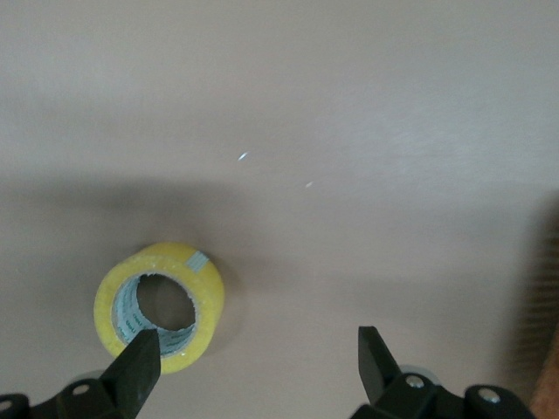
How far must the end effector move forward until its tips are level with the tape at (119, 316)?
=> roughly 136 mm
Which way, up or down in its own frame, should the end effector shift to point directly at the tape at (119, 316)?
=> down
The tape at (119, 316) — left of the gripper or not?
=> yes
